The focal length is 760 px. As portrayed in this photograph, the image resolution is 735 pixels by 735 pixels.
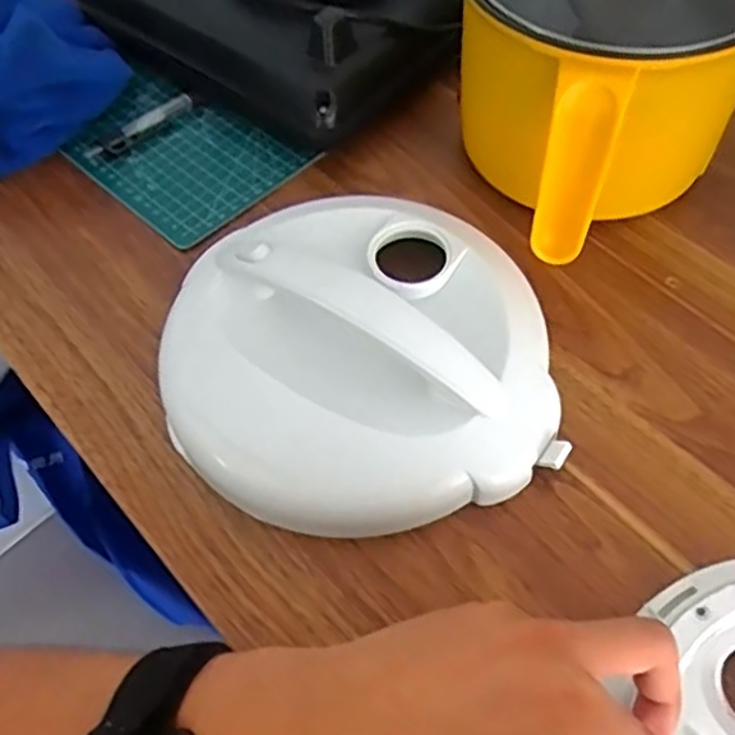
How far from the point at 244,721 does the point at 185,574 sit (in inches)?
4.92

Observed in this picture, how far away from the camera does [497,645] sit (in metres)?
0.253

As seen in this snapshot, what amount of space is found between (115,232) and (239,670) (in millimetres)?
325

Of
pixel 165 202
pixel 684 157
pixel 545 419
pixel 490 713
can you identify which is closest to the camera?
pixel 490 713

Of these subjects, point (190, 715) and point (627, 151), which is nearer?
point (190, 715)

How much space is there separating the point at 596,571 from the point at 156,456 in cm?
22.2

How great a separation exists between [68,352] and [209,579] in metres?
0.167

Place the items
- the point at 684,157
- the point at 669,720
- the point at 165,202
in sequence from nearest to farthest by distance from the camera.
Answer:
1. the point at 669,720
2. the point at 684,157
3. the point at 165,202

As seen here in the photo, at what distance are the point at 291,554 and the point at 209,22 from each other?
38.2 cm

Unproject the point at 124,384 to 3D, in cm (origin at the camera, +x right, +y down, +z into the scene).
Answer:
(-13.3, 0.9, 41.4)

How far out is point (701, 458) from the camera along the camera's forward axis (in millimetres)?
378

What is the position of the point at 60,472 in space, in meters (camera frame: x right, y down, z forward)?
(-0.384, 0.132, 0.948)

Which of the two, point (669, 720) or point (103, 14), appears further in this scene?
point (103, 14)

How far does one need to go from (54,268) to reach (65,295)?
0.031 metres

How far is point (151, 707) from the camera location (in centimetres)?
23.8

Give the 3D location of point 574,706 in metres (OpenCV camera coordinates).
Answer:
(0.063, 0.103, 0.231)

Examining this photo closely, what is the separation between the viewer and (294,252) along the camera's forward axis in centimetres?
39.9

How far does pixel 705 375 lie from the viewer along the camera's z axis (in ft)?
1.322

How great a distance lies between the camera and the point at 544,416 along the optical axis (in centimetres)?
37.0

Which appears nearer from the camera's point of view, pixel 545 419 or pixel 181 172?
pixel 545 419

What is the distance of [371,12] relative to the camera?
19.86 inches

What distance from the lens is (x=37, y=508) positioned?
3.807 feet

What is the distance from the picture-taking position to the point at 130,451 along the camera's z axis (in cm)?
39.2
